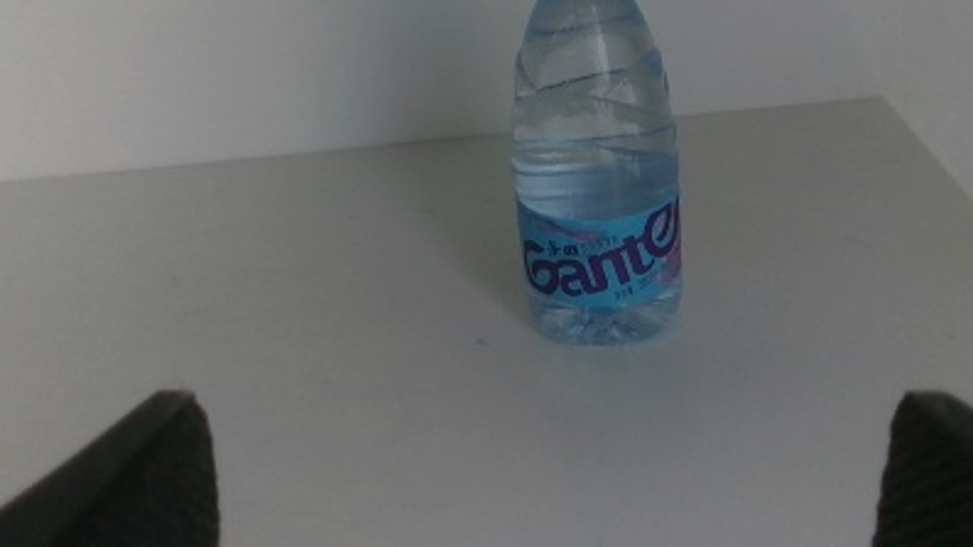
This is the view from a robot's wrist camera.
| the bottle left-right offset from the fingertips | right: 3 cm |
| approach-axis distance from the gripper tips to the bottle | 28 cm |
